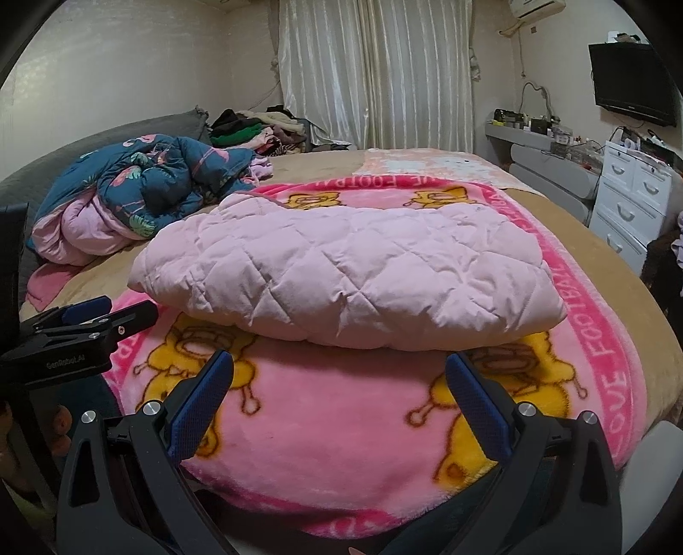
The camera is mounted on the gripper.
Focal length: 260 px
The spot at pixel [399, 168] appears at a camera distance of 111.5 centimeters.
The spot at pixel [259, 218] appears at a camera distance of 39.1 centimeters.
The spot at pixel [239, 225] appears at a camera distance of 38.5 centimeters.
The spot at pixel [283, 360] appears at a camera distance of 29.3 centimeters.
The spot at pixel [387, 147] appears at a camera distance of 261.7 centimeters.
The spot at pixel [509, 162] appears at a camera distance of 225.7 centimeters.
